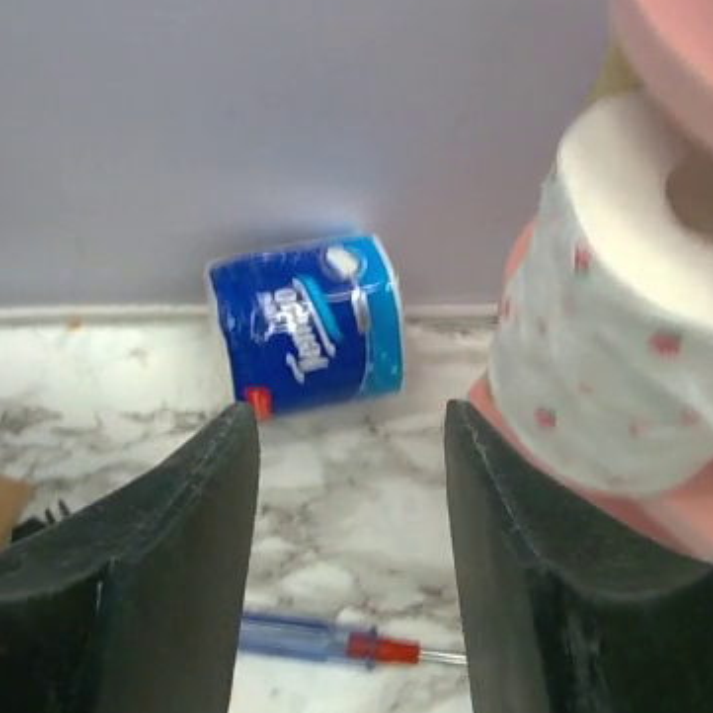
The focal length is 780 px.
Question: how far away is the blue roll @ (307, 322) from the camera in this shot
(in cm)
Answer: Close to 46.0 centimeters.

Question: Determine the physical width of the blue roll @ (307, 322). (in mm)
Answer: I'd estimate 107 millimeters.

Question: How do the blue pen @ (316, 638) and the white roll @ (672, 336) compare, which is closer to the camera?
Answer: It's the white roll.

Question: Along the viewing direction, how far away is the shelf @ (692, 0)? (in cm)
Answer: 22.1 centimeters or so.

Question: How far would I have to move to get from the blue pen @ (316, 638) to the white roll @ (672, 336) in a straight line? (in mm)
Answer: Straight line: 313 millimeters.

